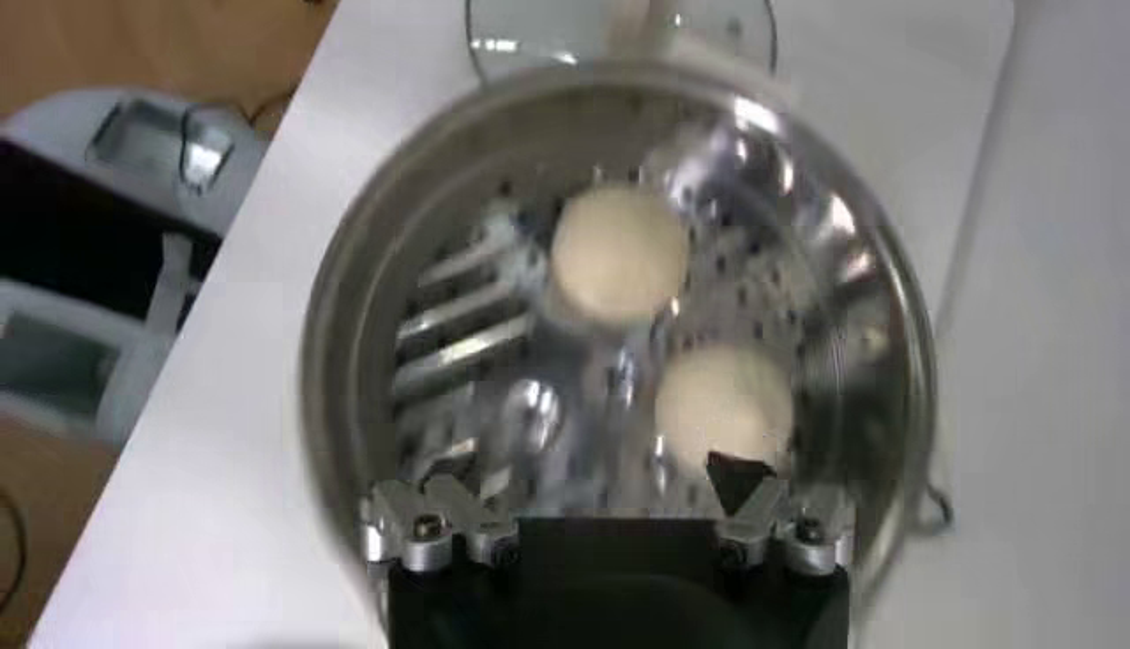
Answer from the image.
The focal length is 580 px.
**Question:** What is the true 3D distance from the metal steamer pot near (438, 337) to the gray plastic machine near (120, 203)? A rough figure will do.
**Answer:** ~78 cm

